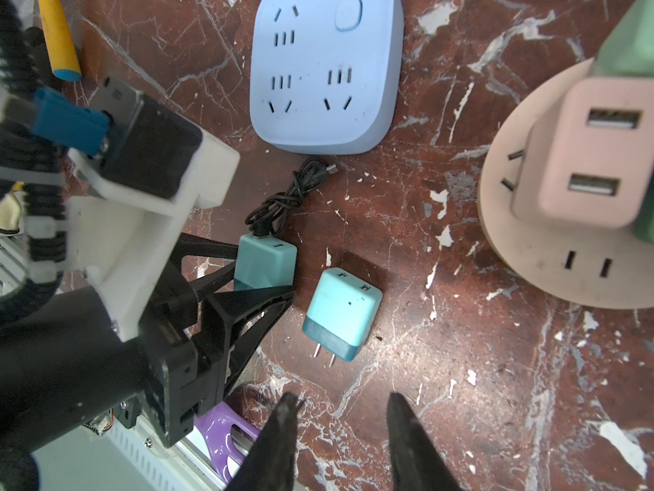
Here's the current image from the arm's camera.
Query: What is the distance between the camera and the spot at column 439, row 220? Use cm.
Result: Approximately 17.0 centimetres.
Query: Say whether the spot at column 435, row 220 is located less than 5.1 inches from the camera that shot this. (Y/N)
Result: N.
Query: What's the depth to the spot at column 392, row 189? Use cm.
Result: Approximately 18.3 centimetres.
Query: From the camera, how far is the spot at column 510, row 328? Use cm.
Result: Approximately 15.5 centimetres.
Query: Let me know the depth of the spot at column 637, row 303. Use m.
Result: Approximately 0.110 metres.
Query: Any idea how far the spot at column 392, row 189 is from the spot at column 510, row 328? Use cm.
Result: Approximately 10.5 centimetres.
